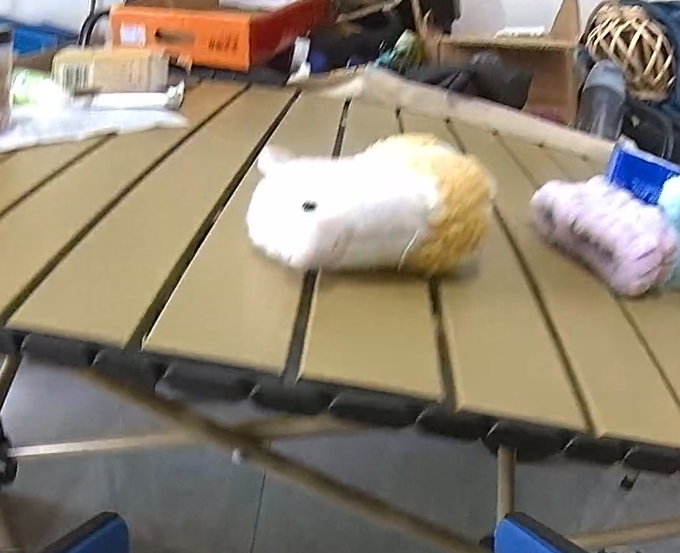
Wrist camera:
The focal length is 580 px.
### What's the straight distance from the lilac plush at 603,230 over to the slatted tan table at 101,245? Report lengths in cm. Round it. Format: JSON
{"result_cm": 28}

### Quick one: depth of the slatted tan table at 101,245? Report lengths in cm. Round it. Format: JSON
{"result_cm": 27}

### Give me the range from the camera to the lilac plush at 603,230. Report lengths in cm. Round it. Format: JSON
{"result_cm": 32}

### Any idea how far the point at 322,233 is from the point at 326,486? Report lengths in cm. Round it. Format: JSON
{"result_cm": 16}

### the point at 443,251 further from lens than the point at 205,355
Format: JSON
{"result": true}

